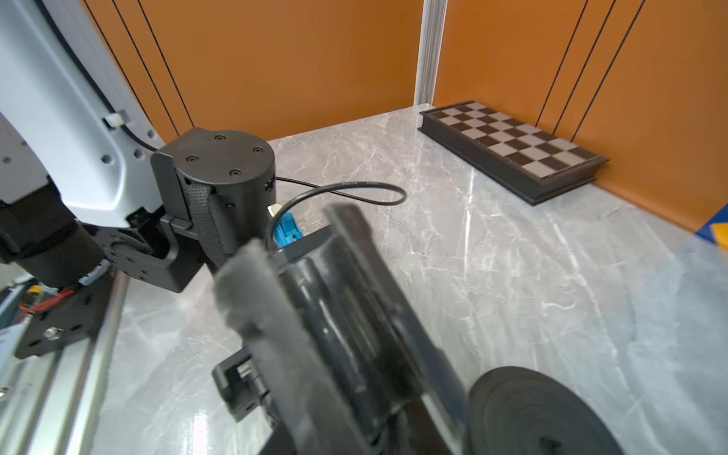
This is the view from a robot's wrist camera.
> In which lateral direction, left or right, does the disc located at (529, 418) sit relative to the gripper?
Right
> Along the approach axis only, how far from the fingertips to the disc located at (529, 418)? A rough figure will do.
49 millimeters
